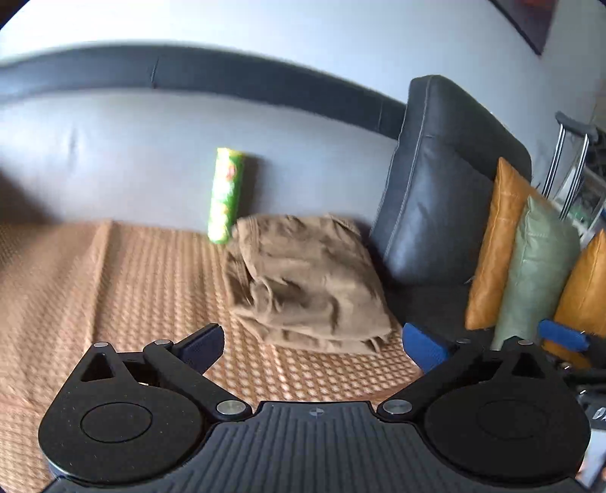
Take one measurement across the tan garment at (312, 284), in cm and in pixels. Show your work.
Actual size: about 29.6 cm
Edges: (226, 282), (381, 286)
Apparent size = sqrt((381 - 226)^2 + (286 - 282)^2) = 155 px
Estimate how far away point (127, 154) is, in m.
0.500
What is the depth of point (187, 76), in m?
0.476
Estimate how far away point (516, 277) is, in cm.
52.2
